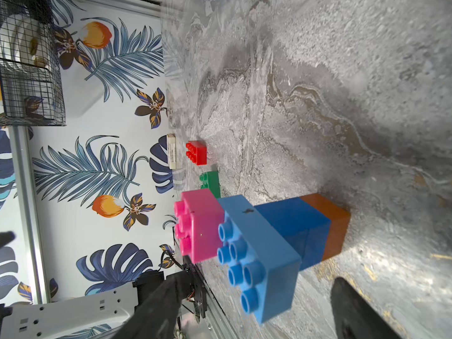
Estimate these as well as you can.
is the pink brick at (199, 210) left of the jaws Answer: yes
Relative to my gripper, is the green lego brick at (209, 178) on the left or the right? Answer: left
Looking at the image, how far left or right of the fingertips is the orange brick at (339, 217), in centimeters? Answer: 5.3 centimeters right
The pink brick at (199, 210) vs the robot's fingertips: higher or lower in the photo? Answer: higher
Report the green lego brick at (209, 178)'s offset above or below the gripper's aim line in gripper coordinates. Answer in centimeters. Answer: 7.3 centimeters down
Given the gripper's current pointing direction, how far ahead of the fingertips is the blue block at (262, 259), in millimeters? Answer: 6 millimeters
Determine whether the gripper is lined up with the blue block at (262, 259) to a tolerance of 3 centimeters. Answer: yes
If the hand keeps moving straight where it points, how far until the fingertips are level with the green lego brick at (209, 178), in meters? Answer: 0.235 meters
